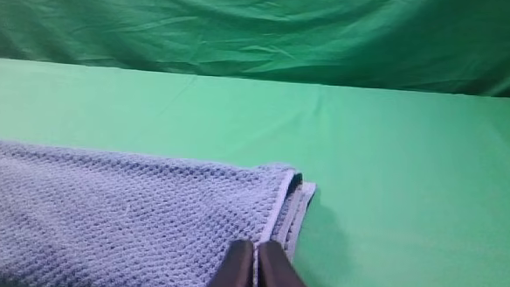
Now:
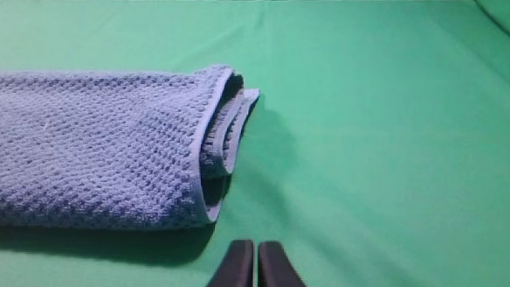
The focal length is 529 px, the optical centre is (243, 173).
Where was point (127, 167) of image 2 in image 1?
[196, 262]
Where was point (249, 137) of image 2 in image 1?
[306, 234]
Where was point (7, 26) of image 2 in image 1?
[90, 98]
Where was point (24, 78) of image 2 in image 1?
[108, 159]
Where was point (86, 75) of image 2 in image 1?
[163, 162]
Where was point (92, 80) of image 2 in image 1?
[167, 167]
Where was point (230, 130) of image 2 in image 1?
[290, 231]
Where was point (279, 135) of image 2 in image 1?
[332, 233]
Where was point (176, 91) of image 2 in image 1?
[242, 186]
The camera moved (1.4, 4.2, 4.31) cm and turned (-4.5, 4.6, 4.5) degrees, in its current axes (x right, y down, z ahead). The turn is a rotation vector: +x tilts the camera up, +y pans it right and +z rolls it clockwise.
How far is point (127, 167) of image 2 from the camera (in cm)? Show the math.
In image 1: (196, 262)
Lens distortion: small
Without the rotation = (196, 262) rotated by (4.5, -4.6, -4.5) degrees = (159, 225)
Shift in y = 225 − 167 = 58 px
Pixels from centre = 225 − 173 = 52 px
Depth = (focal length × move down − pixels from centre × move ahead) ÷ shift = (529 × 4.2 − 52 × 4.31) ÷ 58 = (2221.8 − 224.12) ÷ 58 = 1997.68 ÷ 58 = 34.4 cm
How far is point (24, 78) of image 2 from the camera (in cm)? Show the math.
In image 1: (108, 159)
Lens distortion: small
Without the rotation = (108, 159) rotated by (4.5, -4.6, -4.5) degrees = (59, 129)
Shift in y = 129 − 78 = 51 px
Pixels from centre = 129 − 173 = -44 px
Depth = (focal length × move down − pixels from centre × move ahead) ÷ shift = (529 × 4.2 − (-44) × 4.31) ÷ 51 = (2221.8 − (-189.64)) ÷ 51 = 2411.44 ÷ 51 = 47.3 cm
